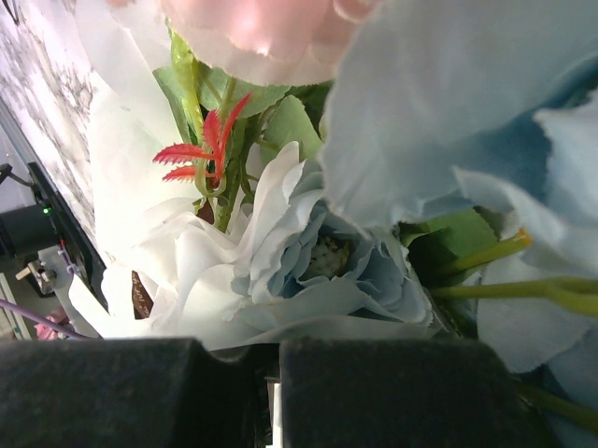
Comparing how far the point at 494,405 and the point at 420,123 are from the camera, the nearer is the point at 494,405.
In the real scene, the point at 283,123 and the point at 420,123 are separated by 0.043 m, point to point.
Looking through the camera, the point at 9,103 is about 0.512 m away.
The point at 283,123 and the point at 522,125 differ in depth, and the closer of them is the point at 522,125.
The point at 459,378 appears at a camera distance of 0.031 m.
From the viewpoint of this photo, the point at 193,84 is 0.083 m away.
